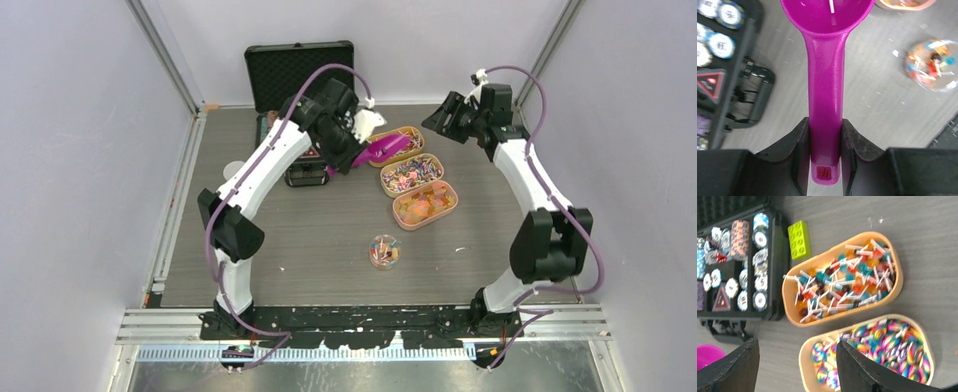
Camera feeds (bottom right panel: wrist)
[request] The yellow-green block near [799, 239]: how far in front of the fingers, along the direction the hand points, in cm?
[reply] 27.8
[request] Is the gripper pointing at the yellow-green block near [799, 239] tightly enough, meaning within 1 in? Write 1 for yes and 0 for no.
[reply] 0
